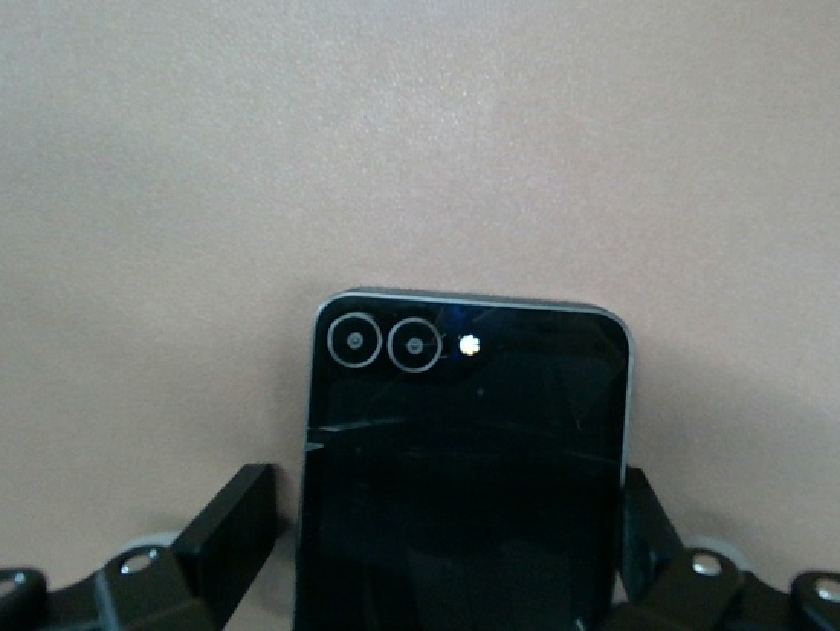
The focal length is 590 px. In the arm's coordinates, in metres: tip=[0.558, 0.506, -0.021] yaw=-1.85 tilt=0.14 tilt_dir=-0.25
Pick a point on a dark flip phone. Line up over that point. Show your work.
Dark flip phone: at (468, 465)
Spot straight below the gripper: (449, 481)
Offset right in the picture ≈ 0.007 m
Offset up in the picture ≈ 0.012 m
Picture right, in the arm's axes = (cos(yaw), sin(yaw)) = (cos(-1.85), sin(-1.85)) = (-0.276, -0.961)
Picture up, in the arm's axes = (-sin(yaw), cos(yaw)) = (0.961, -0.276)
Move = offset right × picture right + offset up × picture up = 0.007 × (-0.276, -0.961) + 0.012 × (0.961, -0.276) = (0.010, -0.010) m
Goal = tip + move = (0.558, 0.506) + (0.010, -0.010) = (0.568, 0.496) m
Distance to move = √(0.010² + (-0.010)²) = 0.014 m
Lined up before the move (within 0.02 m)? 0.014 < 0.02, so yes
